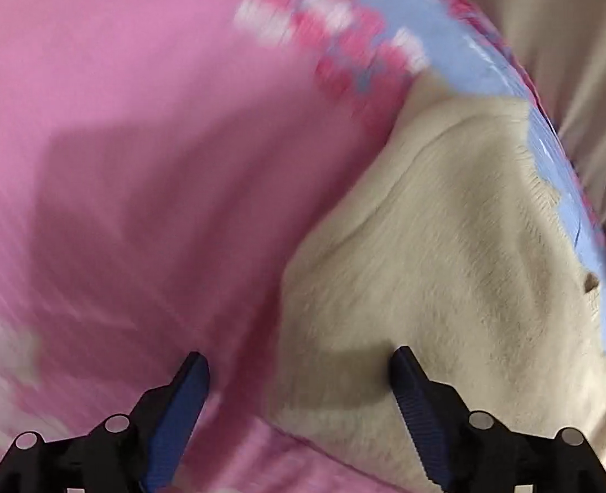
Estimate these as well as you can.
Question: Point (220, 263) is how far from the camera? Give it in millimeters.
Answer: 129

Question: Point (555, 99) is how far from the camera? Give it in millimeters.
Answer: 370

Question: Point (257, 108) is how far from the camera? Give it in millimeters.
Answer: 157

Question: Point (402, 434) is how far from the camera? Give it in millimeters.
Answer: 118

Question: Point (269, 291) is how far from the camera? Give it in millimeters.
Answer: 133

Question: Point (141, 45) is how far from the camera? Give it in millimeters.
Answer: 135

